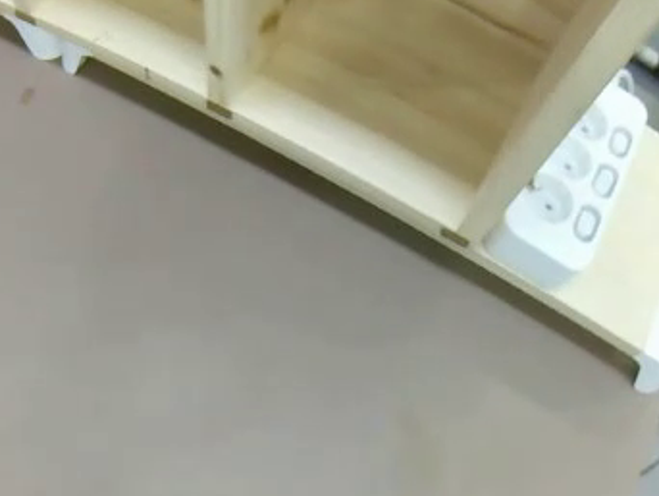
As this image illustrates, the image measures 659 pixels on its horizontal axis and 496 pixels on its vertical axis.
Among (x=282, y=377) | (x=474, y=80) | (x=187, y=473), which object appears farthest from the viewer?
(x=474, y=80)

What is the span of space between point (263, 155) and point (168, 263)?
0.382 ft

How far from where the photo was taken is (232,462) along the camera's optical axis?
46.0 centimetres

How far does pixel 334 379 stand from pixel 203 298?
11.2cm

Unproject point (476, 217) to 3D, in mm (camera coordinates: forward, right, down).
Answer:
(448, 96, -21)

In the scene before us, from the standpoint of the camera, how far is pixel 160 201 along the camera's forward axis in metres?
0.529

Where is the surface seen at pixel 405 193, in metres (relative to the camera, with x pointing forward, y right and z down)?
(0.477, 0.052, -0.038)

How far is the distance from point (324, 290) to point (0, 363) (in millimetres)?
246

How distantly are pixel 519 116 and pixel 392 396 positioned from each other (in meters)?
0.228

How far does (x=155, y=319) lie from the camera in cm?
49.3

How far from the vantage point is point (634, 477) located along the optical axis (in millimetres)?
490

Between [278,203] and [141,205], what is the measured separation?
0.106m

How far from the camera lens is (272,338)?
498 millimetres

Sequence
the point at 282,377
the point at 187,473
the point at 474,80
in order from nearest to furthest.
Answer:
the point at 187,473 → the point at 282,377 → the point at 474,80

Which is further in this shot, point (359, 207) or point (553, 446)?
point (359, 207)

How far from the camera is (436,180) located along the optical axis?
0.484 metres

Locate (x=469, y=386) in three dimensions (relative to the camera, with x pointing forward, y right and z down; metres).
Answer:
(0.503, 0.104, 0.102)

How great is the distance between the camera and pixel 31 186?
52.2 cm

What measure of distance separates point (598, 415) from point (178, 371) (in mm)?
322

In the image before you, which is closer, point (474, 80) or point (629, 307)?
point (629, 307)

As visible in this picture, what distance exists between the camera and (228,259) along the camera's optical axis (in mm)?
518

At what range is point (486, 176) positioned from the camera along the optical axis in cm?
45.3

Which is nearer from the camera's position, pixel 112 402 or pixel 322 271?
pixel 112 402
